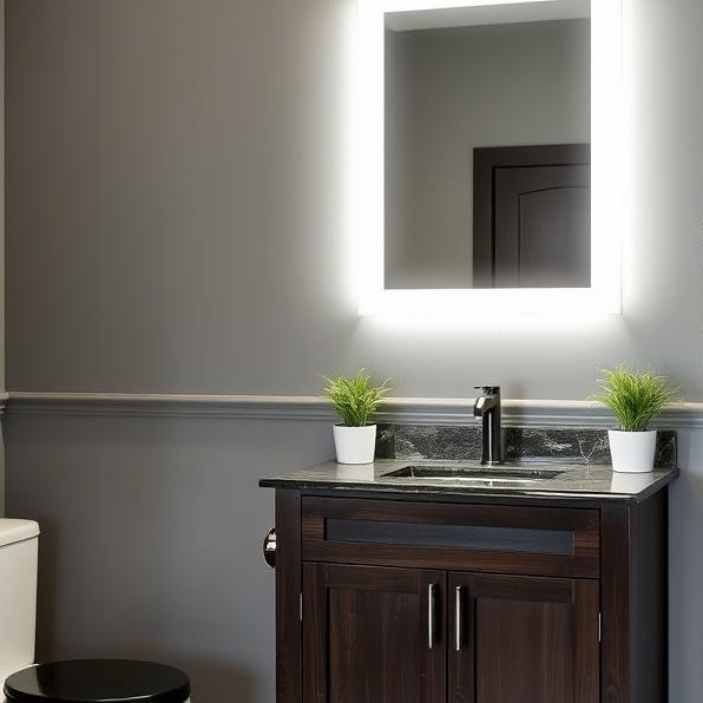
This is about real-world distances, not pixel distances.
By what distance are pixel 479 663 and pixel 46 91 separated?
6.13ft

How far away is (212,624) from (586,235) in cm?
134

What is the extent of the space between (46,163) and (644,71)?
1536mm

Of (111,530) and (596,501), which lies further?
(111,530)

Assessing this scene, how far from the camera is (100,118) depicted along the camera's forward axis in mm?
3558

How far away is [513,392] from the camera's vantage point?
3.23m

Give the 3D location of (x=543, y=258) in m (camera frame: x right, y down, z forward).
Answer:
(0.44, -0.21, 3.18)

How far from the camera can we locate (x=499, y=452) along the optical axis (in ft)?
10.3

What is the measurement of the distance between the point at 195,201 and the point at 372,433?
76 cm

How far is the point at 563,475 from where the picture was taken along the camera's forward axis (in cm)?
300

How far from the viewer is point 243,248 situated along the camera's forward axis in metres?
3.44

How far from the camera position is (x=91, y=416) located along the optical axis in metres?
3.58

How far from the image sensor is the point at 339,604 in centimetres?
288

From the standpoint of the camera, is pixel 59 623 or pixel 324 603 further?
pixel 59 623

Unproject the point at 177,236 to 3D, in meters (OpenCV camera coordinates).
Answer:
(-0.44, -0.29, 3.49)

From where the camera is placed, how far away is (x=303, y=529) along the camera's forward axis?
2904mm

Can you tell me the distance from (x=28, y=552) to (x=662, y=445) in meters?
1.51

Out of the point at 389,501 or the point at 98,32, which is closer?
the point at 389,501

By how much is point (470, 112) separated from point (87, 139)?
1011mm

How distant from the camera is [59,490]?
3.62 m

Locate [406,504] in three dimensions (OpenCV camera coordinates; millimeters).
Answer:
(111, 311, 2817)
